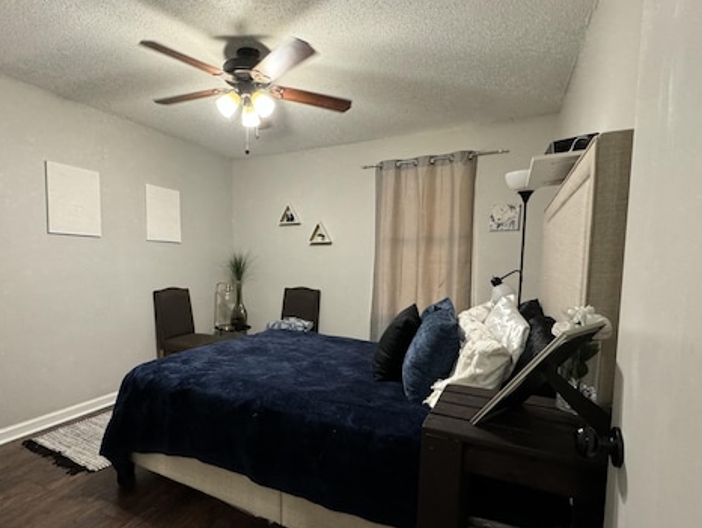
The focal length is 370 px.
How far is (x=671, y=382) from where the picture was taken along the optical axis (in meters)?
0.64

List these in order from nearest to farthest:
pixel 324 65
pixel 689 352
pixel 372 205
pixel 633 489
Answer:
pixel 689 352 → pixel 633 489 → pixel 324 65 → pixel 372 205

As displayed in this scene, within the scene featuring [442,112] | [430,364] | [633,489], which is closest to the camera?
[633,489]

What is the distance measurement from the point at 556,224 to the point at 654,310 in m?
1.36

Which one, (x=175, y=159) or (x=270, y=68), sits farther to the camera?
(x=175, y=159)

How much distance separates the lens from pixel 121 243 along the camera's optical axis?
3.21 m

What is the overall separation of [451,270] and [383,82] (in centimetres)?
180

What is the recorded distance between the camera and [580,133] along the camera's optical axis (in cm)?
240

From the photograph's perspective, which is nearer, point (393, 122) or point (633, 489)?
point (633, 489)

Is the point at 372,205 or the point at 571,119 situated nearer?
the point at 571,119

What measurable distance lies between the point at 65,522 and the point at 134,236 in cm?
246

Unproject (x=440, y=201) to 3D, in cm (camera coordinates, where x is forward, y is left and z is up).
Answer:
(380, -82, 58)

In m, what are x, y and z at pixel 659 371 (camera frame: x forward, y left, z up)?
(0.69, -0.51, -0.19)

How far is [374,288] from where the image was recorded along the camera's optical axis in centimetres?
400

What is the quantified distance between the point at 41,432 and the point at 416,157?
13.3 feet

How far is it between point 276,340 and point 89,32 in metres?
2.31

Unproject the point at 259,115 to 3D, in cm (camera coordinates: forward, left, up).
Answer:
(238, 60, 93)

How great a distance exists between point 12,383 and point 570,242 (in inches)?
139

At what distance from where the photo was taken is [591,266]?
118 cm

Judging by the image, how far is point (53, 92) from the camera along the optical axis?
8.80 ft

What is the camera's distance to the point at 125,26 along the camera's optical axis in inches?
78.5

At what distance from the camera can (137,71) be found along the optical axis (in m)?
2.45

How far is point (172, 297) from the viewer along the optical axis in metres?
3.68
